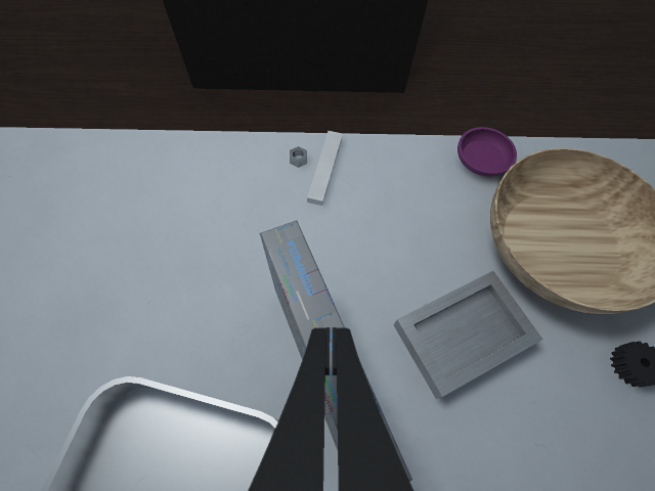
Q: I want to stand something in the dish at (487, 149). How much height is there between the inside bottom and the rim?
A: 0.011 m
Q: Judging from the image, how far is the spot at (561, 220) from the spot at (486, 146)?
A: 0.097 m
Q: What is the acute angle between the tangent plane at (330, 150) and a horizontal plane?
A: 1°
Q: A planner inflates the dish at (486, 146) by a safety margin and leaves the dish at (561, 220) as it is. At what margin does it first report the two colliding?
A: 0.013 m
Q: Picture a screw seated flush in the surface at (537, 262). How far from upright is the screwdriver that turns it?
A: 0°
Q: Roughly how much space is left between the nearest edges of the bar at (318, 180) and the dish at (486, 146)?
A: 0.110 m
